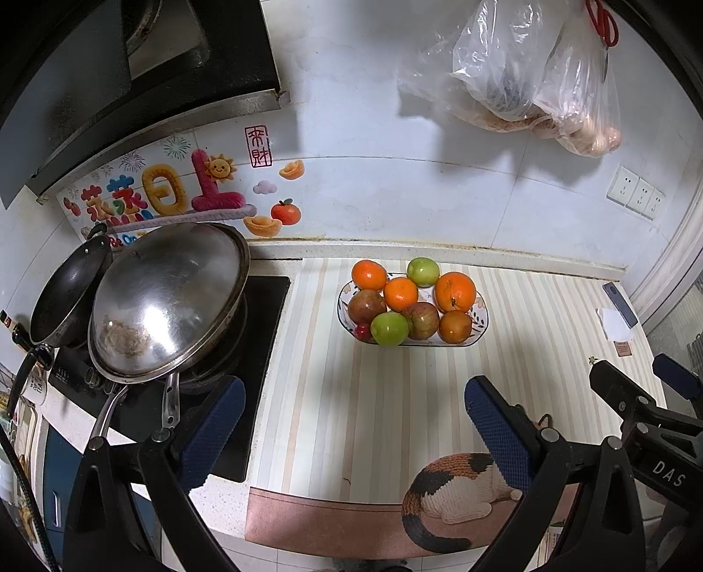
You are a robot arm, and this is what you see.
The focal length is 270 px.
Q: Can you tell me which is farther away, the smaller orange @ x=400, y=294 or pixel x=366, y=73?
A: The smaller orange @ x=400, y=294 is the more distant one.
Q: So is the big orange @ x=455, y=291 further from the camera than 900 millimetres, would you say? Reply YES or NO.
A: NO
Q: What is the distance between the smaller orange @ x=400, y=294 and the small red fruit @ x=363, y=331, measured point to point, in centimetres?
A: About 9.7 centimetres.
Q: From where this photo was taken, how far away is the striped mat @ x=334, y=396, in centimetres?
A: About 40.0 centimetres from the camera.
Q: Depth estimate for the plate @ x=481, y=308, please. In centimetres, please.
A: It's about 46.9 centimetres away.
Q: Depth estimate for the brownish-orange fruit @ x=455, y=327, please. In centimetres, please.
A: About 40.4 centimetres.
